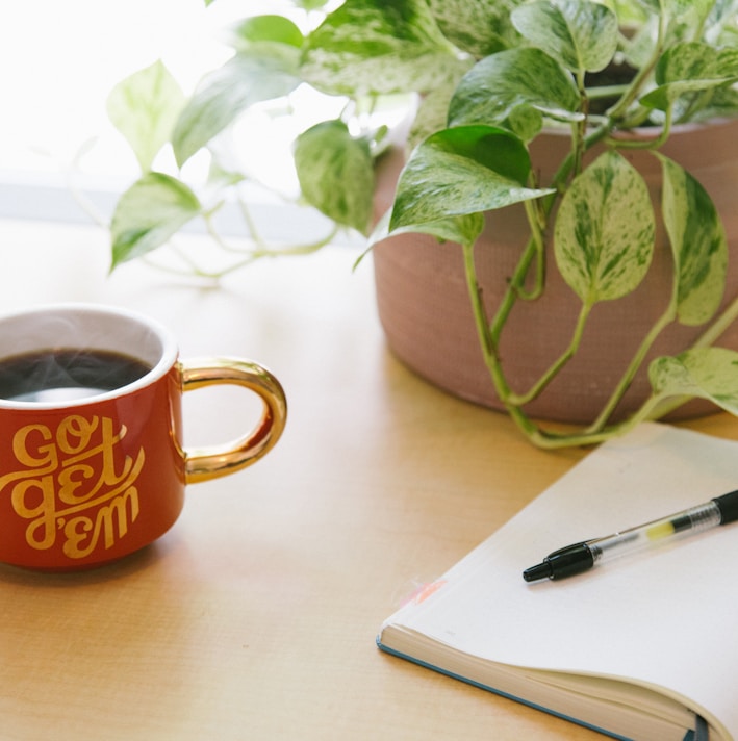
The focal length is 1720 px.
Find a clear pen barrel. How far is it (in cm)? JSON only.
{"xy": [656, 532], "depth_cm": 70.0}
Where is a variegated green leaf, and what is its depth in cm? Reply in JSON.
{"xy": [694, 244], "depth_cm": 75.0}
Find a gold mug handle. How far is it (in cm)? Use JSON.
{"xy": [247, 442], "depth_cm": 72.3}
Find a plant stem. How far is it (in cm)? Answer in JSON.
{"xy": [633, 368], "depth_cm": 76.3}
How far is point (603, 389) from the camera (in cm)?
79.4
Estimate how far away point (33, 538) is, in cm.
67.0
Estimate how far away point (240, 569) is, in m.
0.709
